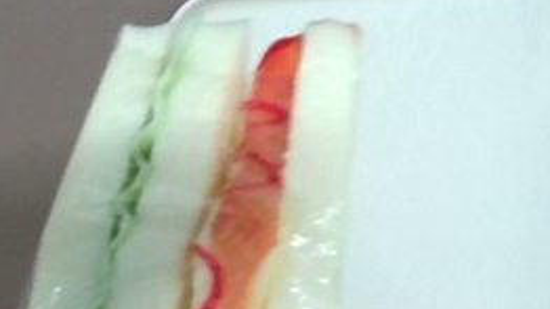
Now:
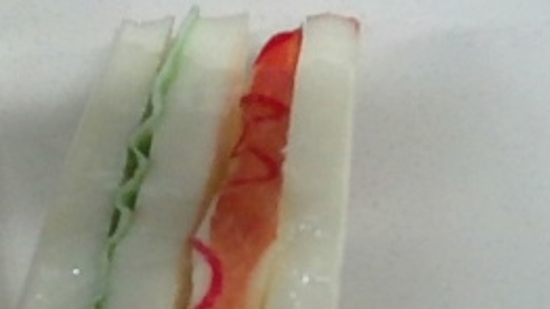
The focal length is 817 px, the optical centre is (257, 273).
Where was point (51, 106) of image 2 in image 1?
hidden
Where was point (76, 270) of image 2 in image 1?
moved
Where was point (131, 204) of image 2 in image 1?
moved
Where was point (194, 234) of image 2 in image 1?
moved
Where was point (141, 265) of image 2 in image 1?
moved
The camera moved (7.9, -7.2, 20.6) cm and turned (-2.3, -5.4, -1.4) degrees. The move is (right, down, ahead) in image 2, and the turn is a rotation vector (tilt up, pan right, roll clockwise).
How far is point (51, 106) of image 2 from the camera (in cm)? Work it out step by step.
Same point in image 1: hidden, so can't triangulate
Depth ≈ 20.8 cm
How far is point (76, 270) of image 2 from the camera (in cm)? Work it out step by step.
Same point in image 1: it moved, so can't triangulate
Depth ≈ 14.0 cm
